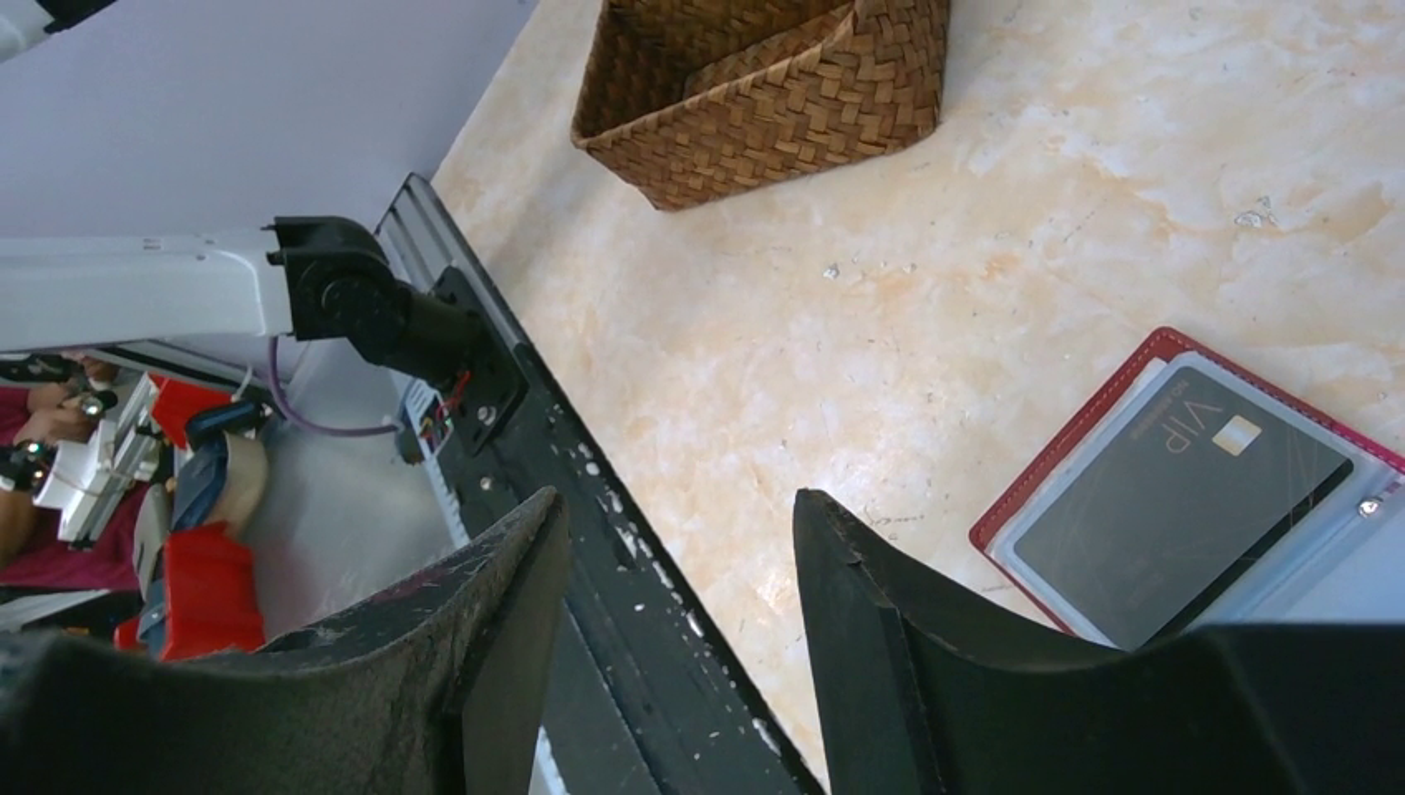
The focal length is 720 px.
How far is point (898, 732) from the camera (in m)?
0.08
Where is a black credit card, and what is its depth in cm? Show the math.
Pixel: (1207, 476)
Edges: (1081, 614), (1271, 412)
Size in the image = sqrt((1271 - 1081)^2 + (614 - 412)^2) = 277 px
Real size: about 8.5 cm
Depth = focal length * real size / size in the image = 720 * 8.5 / 277 = 22.1 cm
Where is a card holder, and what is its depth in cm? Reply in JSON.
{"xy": [1289, 583], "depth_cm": 20.6}
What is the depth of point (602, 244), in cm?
49.9
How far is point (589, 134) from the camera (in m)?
0.41
